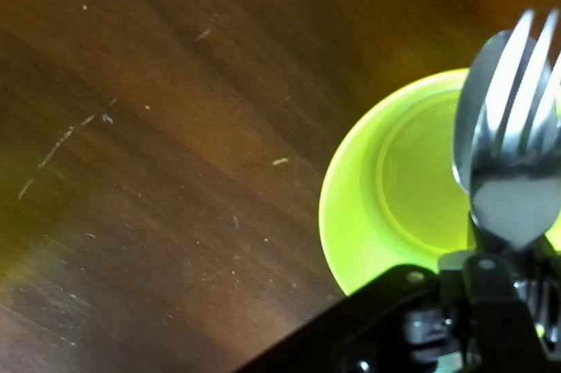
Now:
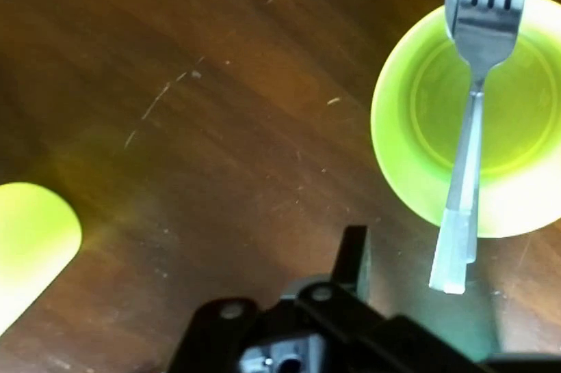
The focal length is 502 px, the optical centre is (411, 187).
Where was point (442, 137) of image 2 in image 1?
[413, 213]
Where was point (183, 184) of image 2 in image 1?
[92, 244]
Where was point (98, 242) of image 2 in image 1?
out of view
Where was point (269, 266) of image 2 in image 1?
[199, 340]
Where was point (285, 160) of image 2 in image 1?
[220, 224]
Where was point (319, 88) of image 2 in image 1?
[263, 145]
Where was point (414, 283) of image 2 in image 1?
hidden
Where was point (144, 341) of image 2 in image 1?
out of view
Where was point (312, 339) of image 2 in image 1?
on the gripper
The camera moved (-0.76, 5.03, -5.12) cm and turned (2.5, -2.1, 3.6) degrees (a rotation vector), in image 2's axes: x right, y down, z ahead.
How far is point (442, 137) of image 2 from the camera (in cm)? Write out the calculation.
Match in image 1: (413, 213)
Lens distortion: small
Without the rotation = (413, 213) rotated by (-2.5, 2.1, -3.6) degrees = (434, 234)
Parallax in y = 234 − 137 = 97 px
Pixels from centre = 234 − 187 = 47 px
Depth = (focal length × move down − pixels from centre × move ahead) / parallax = (502 × 5.03 − 47 × (-5.12)) / 97 = (2525.06 − (-240.64)) / 97 = 2765.7 / 97 = 28.5 cm
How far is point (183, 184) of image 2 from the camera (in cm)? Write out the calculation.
Match in image 1: (92, 244)
Lens distortion: small
Without the rotation = (92, 244) rotated by (-2.5, 2.1, -3.6) degrees = (120, 284)
Parallax in y = 284 − 184 = 100 px
Pixels from centre = 284 − 187 = 97 px
Depth = (focal length × move down − pixels from centre × move ahead) / parallax = (502 × 5.03 − 97 × (-5.12)) / 100 = (2525.06 − (-496.64)) / 100 = 3021.7 / 100 = 30.2 cm
